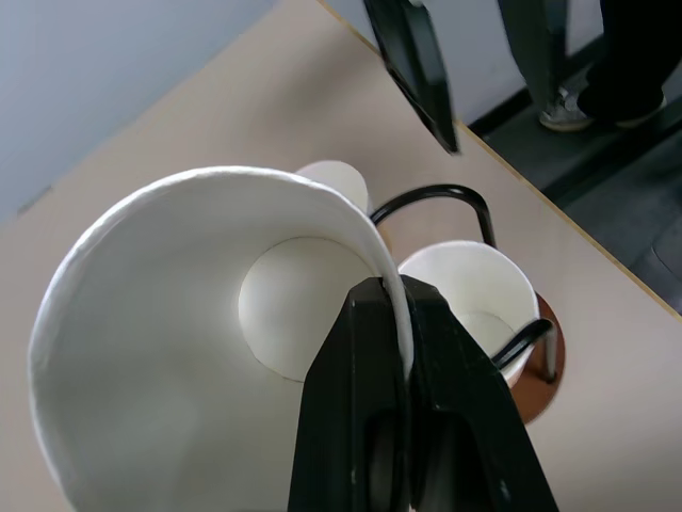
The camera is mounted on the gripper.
What distance is the surface at (240, 290) from the camera at?
[1] 298 mm
[2] 203 mm
[3] 138 mm
[4] 94 mm
=> [3]
distance camera the surface at (497, 390)
[1] 60 mm
[2] 9 mm
[3] 17 mm
[4] 32 mm
=> [1]
Measure the straight-line distance from the surface at (335, 264) to the surface at (240, 290).
[1] 33 mm
[2] 61 mm
[3] 18 mm
[4] 112 mm
=> [1]
Please compare the surface at (287, 333) and the surface at (548, 386) and say which is nearer to the camera.
[1] the surface at (287, 333)
[2] the surface at (548, 386)
=> [1]
Which is nearer to the camera, would you say: the surface at (290, 86) or the surface at (443, 351)?
[1] the surface at (443, 351)
[2] the surface at (290, 86)
=> [1]
From this vantage point, how far off is the surface at (335, 264)?
[1] 15 mm
[2] 63 mm
[3] 31 mm
[4] 131 mm
=> [4]
